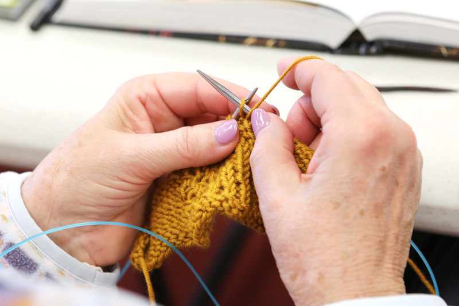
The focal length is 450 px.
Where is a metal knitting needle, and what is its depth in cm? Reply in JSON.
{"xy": [229, 93], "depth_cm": 25.4}
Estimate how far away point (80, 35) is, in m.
0.369
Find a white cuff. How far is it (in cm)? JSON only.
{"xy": [50, 245], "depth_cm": 25.8}
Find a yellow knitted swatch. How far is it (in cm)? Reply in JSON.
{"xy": [209, 200], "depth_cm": 23.6}
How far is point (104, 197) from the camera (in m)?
0.264
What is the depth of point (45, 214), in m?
0.263
